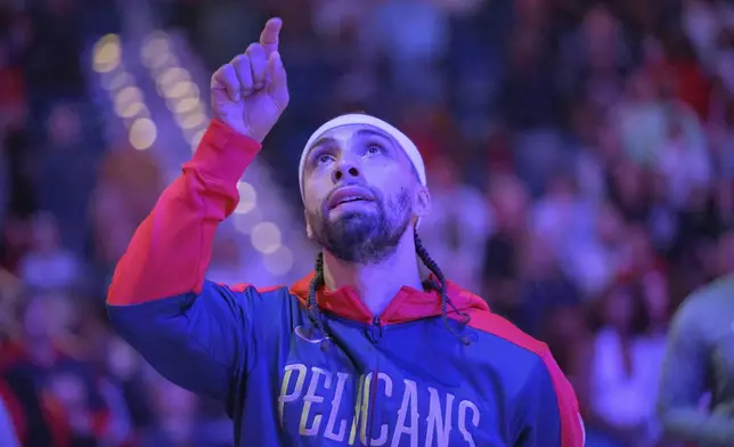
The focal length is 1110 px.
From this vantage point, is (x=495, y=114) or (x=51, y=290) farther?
(x=495, y=114)

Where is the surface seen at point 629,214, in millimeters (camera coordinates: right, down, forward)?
(1783, -58, 7512)

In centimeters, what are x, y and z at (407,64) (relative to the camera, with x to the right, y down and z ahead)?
(34, -135, 940)

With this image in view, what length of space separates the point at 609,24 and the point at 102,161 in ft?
13.4

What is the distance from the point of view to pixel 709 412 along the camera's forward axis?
3.87 metres

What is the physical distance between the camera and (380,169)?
2875mm

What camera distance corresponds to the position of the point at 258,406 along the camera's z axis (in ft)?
8.69

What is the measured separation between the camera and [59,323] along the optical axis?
681 centimetres

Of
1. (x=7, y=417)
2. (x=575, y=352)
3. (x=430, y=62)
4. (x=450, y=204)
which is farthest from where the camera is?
(x=430, y=62)

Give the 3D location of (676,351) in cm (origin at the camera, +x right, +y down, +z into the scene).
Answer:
(111, 46, 396)

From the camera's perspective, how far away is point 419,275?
3.10m

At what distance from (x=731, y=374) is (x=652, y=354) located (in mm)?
2715

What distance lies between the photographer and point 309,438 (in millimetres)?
2600

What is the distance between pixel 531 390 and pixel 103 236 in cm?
529

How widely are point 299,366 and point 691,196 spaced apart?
5459 mm

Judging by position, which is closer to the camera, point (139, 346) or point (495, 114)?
point (139, 346)

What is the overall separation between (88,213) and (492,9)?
396cm

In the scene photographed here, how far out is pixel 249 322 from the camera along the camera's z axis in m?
2.77

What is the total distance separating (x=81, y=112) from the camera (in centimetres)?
866

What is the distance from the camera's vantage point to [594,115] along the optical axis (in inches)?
336

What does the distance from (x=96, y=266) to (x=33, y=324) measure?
4.01ft

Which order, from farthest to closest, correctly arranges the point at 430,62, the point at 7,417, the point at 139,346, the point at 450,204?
the point at 430,62
the point at 450,204
the point at 7,417
the point at 139,346

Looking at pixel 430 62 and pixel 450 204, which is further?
pixel 430 62
